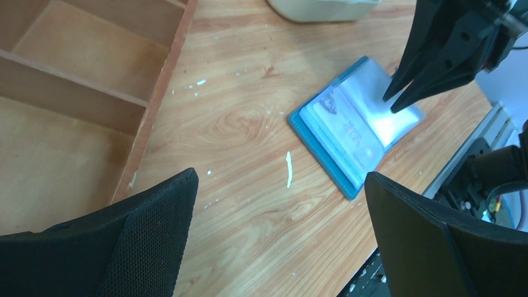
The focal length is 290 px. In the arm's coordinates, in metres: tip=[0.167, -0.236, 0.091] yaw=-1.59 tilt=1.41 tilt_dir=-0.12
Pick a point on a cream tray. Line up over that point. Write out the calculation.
Cream tray: at (309, 7)
Spot straight below the gripper: (226, 212)
Error right in the picture: about 0.052 m
Error up in the picture: about 0.224 m
Picture right, in the arm's axes = (cos(yaw), sin(yaw)) = (cos(-1.59), sin(-1.59)) = (-0.019, -1.000)
Picture up, in the arm's axes = (-sin(yaw), cos(yaw)) = (1.000, -0.019)
Move = error right * picture right + error up * picture up = 0.052 * (-0.019, -1.000) + 0.224 * (1.000, -0.019) = (0.223, -0.056) m
New position = tip + move = (0.167, -0.236) + (0.223, -0.056) = (0.390, -0.292) m
Distance to move = sqrt(0.223^2 + (-0.056)^2) = 0.230 m
Lined up to begin with (within 0.02 m)? 0.230 >= 0.02, so no
